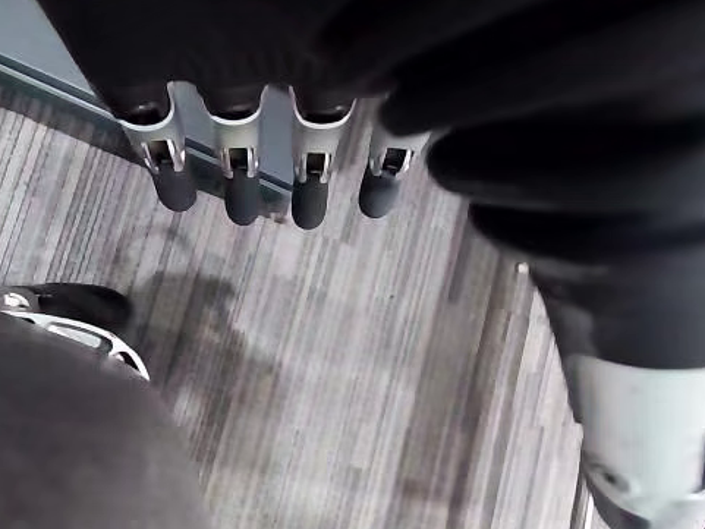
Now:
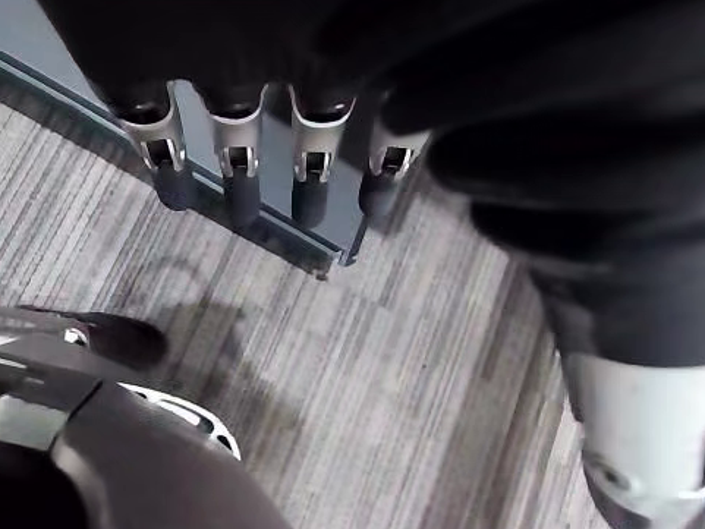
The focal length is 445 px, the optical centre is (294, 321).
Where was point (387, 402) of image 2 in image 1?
[360, 336]
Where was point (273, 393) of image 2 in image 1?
[246, 341]
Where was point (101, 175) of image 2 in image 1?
[32, 137]
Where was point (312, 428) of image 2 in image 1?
[290, 370]
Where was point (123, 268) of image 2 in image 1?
[73, 234]
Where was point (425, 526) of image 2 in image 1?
[408, 447]
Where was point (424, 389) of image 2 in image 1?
[394, 319]
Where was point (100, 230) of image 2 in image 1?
[41, 197]
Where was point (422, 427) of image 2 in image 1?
[396, 355]
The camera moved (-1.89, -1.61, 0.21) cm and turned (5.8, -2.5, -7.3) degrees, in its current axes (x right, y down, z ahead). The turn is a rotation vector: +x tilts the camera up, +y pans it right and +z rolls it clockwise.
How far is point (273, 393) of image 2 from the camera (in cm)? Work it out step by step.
In image 1: (246, 341)
Lens distortion: small
With the camera's turn undone = (246, 341) rotated by (-5.8, 2.5, 7.3) degrees = (260, 381)
Disparity in x = 260 - 273 = -13 px
Pixels from centre = 260 - 294 = -34 px
Depth = (focal length * move right - pixels from centre * move ahead) / disparity = (445 * (-1.89) - (-34) * 0.21) / (-13) = (-841.05 - (-7.14)) / (-13) = -833.91 / (-13) = 64.1 cm
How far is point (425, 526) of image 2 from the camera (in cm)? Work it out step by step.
In image 1: (408, 447)
Lens distortion: small
With the camera's turn undone = (408, 447) rotated by (-5.8, 2.5, 7.3) degrees = (413, 515)
Disparity in x = 413 - 425 = -12 px
Pixels from centre = 413 - 294 = 119 px
Depth = (focal length * move right - pixels from centre * move ahead) / disparity = (445 * (-1.89) - 119 * 0.21) / (-12) = (-841.05 - 24.99) / (-12) = -866.04 / (-12) = 72.2 cm
